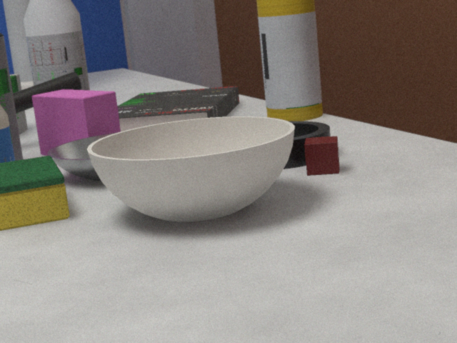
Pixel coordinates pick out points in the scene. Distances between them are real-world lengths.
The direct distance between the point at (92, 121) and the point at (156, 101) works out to 223 millimeters.
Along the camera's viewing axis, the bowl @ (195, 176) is 539 millimeters out.
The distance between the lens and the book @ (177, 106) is 976 millimeters.
